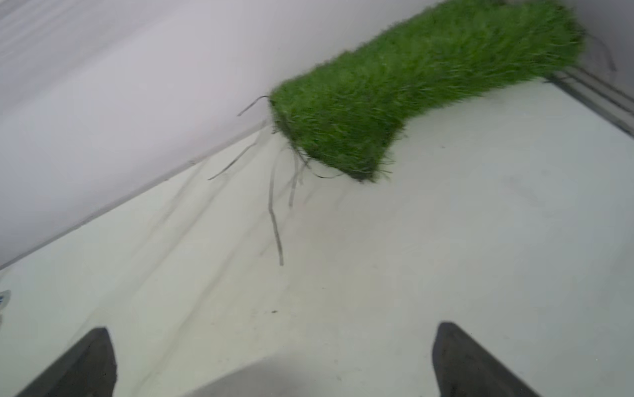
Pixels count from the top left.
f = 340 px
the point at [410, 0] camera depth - 0.471 metres.
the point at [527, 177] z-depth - 0.359 metres.
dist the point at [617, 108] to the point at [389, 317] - 0.311 metres.
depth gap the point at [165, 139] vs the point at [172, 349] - 0.122 metres.
